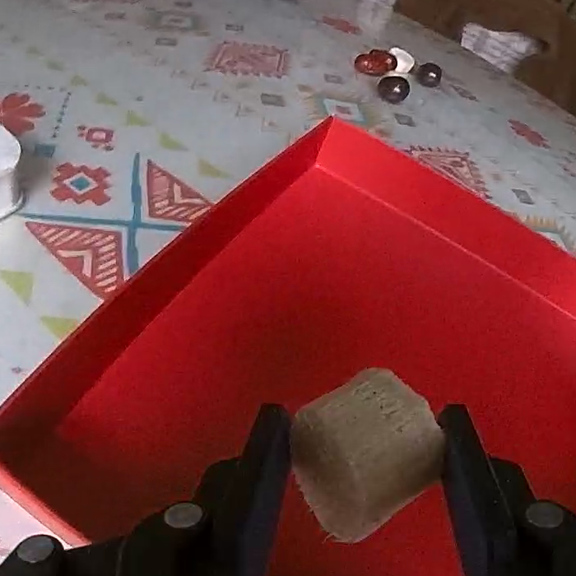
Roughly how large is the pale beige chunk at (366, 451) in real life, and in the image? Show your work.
Physical size ≈ 2.9 cm
Endpoints: (330, 392), (400, 508)
Size in pixels = √((400 - 330)² + (508 - 392)²) = 135 px
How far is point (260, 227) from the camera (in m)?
0.226
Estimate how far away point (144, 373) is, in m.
0.155
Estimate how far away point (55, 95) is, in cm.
24.4
